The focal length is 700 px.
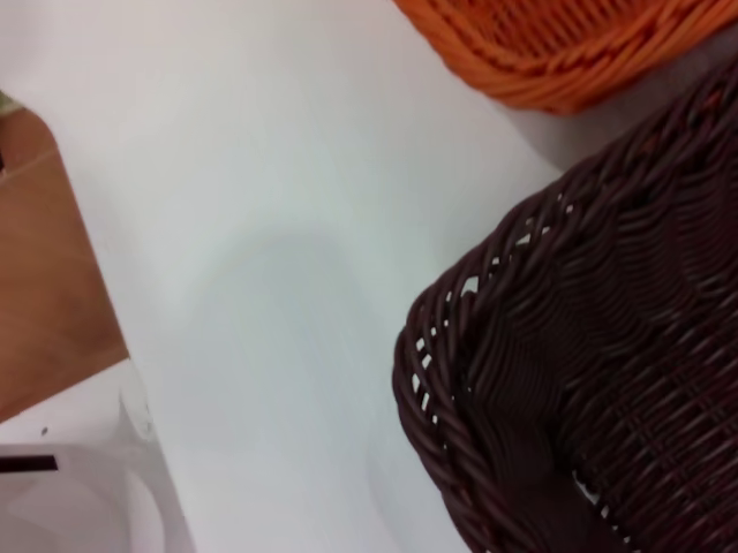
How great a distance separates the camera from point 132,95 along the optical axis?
34.4 centimetres

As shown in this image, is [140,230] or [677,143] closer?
[677,143]

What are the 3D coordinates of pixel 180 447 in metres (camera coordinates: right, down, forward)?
(-0.083, 0.072, 0.298)

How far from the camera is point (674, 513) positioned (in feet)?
0.782

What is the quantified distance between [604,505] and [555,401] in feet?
0.127

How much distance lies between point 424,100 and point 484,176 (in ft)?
0.150

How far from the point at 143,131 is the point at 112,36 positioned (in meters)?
0.058

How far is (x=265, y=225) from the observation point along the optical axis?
1.027 feet

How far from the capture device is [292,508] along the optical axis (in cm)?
28.2

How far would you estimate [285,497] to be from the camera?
28.4 cm

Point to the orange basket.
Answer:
(565, 46)

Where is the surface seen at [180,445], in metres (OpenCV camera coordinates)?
(-0.083, 0.071, 0.298)

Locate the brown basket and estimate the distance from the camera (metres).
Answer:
(599, 380), 0.252 metres

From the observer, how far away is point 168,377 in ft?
1.004

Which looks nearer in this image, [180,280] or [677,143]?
[677,143]

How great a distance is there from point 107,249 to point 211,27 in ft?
0.392

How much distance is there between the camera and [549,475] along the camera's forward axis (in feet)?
0.782

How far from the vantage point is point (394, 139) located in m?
0.311
